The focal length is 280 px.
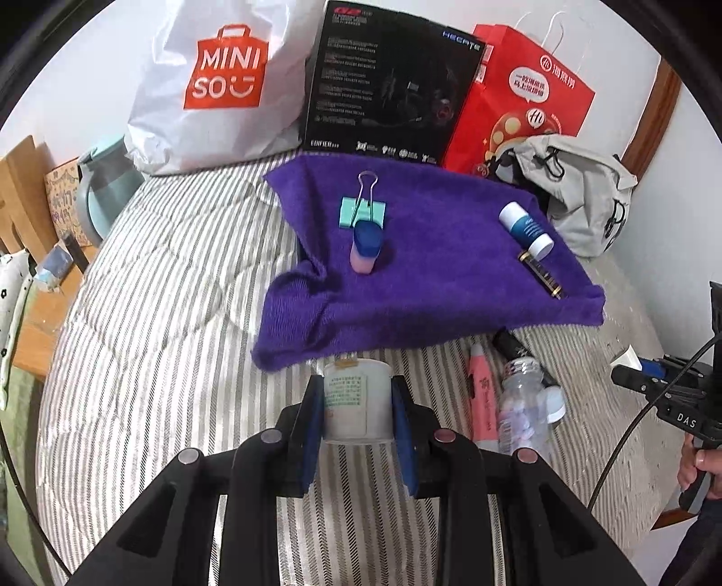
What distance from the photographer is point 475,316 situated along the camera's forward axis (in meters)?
0.185

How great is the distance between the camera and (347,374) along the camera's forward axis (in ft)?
0.343

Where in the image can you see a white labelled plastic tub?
[357,401]

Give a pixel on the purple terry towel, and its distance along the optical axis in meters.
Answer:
[429, 253], 0.253 meters

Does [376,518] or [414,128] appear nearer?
[376,518]

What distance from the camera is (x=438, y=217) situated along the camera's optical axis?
0.963 ft

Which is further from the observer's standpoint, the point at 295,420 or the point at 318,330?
the point at 318,330

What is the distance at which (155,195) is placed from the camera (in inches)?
9.86

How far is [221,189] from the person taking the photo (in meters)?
0.269

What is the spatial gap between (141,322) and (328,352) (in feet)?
0.488

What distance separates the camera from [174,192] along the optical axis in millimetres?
256

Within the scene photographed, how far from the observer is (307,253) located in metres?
0.184

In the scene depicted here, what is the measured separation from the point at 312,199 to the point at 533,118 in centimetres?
35.4

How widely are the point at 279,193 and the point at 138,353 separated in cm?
18.9

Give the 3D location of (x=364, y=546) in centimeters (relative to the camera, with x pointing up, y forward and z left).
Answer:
(-13.2, 11.4, -0.4)

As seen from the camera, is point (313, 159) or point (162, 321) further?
point (313, 159)

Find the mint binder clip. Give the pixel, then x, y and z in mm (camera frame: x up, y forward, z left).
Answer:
[363, 212], at (93, 248, -7)

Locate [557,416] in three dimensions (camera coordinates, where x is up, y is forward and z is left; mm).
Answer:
(-81, 162, -156)

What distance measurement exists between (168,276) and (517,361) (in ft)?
0.937

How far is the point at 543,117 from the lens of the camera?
26.6cm
